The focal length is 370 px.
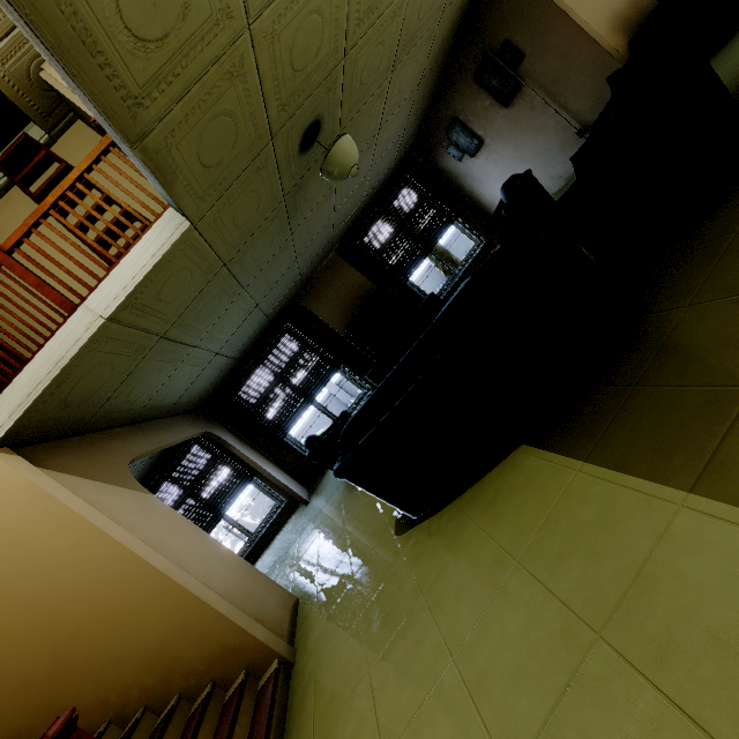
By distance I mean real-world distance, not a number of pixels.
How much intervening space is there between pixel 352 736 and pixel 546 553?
4.42ft

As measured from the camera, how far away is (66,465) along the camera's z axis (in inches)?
126

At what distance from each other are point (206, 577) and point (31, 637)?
1.17 m

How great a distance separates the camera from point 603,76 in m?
4.86

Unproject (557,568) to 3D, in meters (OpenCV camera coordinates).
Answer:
(0.75, 0.79, 1.47)

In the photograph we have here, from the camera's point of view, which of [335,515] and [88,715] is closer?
[88,715]

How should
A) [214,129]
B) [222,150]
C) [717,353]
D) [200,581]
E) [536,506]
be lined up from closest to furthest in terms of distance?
[717,353]
[536,506]
[214,129]
[222,150]
[200,581]

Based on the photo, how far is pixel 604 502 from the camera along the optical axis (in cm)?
149

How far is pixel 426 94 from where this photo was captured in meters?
6.16

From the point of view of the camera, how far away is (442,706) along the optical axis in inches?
58.9

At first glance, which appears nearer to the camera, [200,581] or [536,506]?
[536,506]

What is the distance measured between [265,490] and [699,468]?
7.53m

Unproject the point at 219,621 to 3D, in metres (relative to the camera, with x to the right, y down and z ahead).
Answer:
(-1.15, 1.94, 2.85)

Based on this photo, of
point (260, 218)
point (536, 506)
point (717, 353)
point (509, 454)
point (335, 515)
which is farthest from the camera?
point (335, 515)

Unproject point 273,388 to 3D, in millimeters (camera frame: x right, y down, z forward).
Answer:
(-2046, 404, 7840)

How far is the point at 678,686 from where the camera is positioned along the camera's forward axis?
94 cm

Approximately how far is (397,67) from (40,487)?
5.51m

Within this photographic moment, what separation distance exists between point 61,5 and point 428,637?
307cm

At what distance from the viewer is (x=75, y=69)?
1548 mm

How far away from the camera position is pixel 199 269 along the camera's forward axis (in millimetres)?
3574

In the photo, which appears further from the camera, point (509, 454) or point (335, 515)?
point (335, 515)

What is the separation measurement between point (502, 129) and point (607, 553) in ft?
23.7

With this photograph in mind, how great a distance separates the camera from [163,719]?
8.55ft
